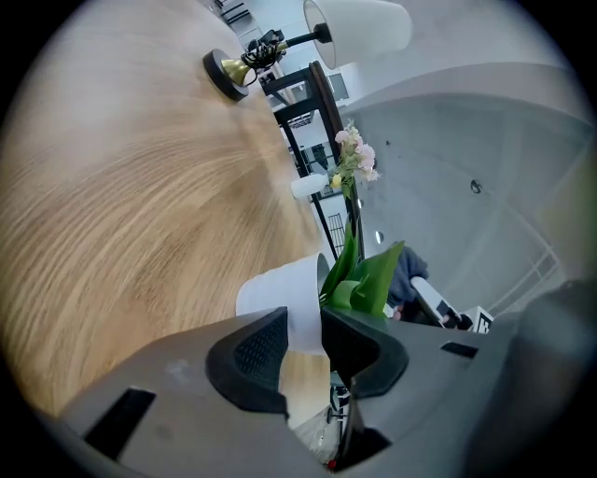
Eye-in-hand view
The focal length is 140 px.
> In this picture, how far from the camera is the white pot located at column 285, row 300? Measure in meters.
0.108 m
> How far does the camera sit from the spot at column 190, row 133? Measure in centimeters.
11.4 cm
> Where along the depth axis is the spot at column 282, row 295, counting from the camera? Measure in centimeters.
11.2 cm
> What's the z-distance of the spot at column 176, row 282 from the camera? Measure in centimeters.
8.7 cm
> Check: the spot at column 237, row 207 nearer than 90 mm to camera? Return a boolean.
false
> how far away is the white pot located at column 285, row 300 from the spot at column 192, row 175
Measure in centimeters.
15.2 cm
